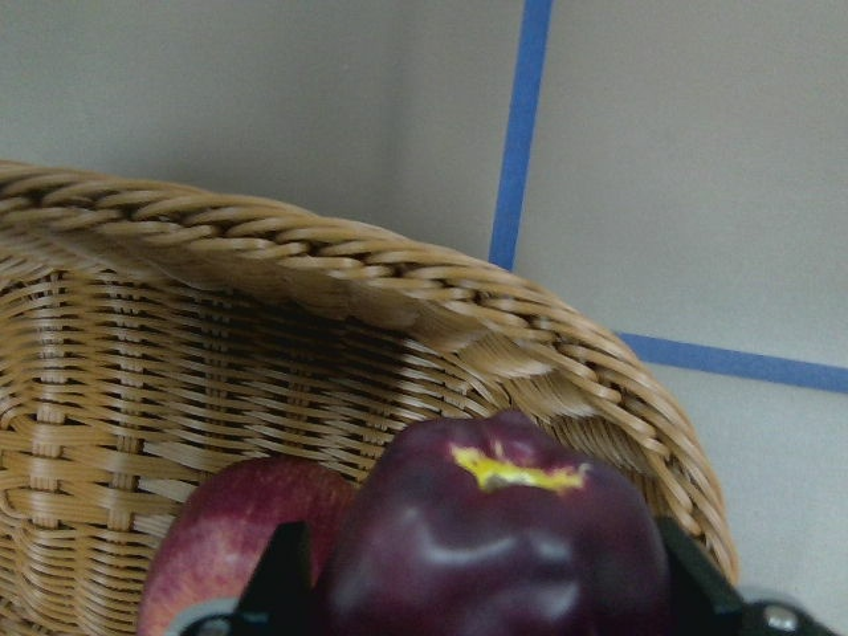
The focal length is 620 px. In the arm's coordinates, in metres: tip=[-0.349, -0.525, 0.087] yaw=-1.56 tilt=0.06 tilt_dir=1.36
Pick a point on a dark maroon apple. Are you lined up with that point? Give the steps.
Dark maroon apple: pixel (484, 529)
Spot straight below the gripper: (472, 539)
Offset right in the picture: about 0.002 m
Offset up in the picture: about 0.019 m
Picture right, in the arm's axes = (cos(yaw), sin(yaw)) = (cos(-1.56), sin(-1.56)) = (0.011, -1.000)
Picture up, in the arm's axes = (-sin(yaw), cos(yaw)) = (1.000, 0.011)
Move = offset right * picture right + offset up * picture up = 0.002 * (0.011, -1.000) + 0.019 * (1.000, 0.011) = (0.019, -0.002) m
New position = tip + move = (-0.349, -0.525) + (0.019, -0.002) = (-0.330, -0.527) m
Distance to move = sqrt(0.019^2 + (-0.002)^2) = 0.019 m
Lined up (within 0.02 m)? 0.019 < 0.02, so yes
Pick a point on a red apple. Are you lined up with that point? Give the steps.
Red apple: pixel (210, 550)
Spot straight below the gripper: (472, 539)
Offset right in the picture: about -0.079 m
Offset up in the picture: about -0.013 m
Picture right, in the arm's axes = (cos(yaw), sin(yaw)) = (cos(-1.56), sin(-1.56)) = (0.011, -1.000)
Picture up, in the arm's axes = (-sin(yaw), cos(yaw)) = (1.000, 0.011)
Move = offset right * picture right + offset up * picture up = -0.079 * (0.011, -1.000) + (-0.013) * (1.000, 0.011) = (-0.014, 0.079) m
New position = tip + move = (-0.349, -0.525) + (-0.014, 0.079) = (-0.363, -0.446) m
Distance to move = sqrt((-0.014)^2 + 0.079^2) = 0.080 m
Lined up (within 0.02 m)? 0.080 >= 0.02, so no
